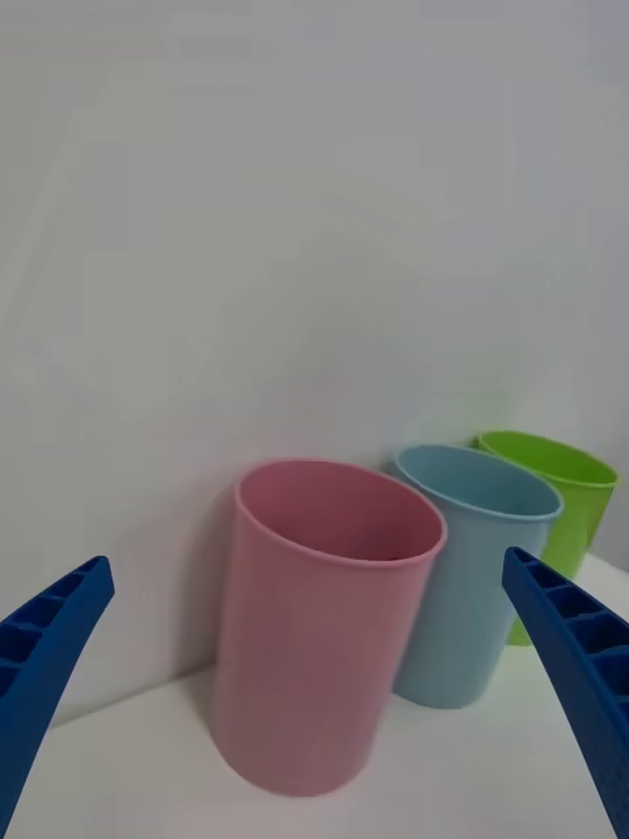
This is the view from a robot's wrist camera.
I want to know how far the pink bin is from the camera. Report lengths in m. Round it.
Answer:
0.34
Ignore everything else; how wide is the pink bin (m)? Round it.
Answer:
0.14
how long is the thing, the pink bin
Report lengths in m. Round it.
Answer:
0.27
